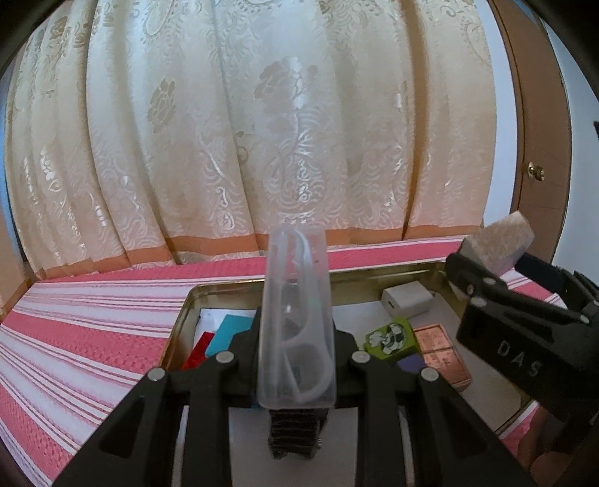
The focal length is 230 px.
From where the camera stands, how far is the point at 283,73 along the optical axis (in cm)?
24.1

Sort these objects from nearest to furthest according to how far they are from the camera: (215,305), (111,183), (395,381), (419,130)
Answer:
(395,381) → (215,305) → (111,183) → (419,130)

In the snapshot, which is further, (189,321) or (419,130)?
(419,130)

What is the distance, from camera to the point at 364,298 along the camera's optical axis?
0.808 ft

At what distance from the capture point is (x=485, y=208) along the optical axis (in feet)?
1.313

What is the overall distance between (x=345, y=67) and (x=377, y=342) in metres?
0.371

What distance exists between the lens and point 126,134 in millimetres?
241

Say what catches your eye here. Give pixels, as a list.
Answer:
- clear case [295, 322]

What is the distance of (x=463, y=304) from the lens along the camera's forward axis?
20.0cm

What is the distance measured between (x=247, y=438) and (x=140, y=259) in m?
0.347

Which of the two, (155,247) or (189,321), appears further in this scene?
(155,247)

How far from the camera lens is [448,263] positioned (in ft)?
0.401

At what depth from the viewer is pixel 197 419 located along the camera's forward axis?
0.148ft

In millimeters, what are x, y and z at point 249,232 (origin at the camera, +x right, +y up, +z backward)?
(-69, 38, -356)

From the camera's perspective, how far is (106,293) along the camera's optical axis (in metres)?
0.284

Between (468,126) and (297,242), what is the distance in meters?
0.442

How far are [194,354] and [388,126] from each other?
15.14 inches

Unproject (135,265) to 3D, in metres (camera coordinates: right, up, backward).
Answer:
(-0.288, -0.017, -0.347)
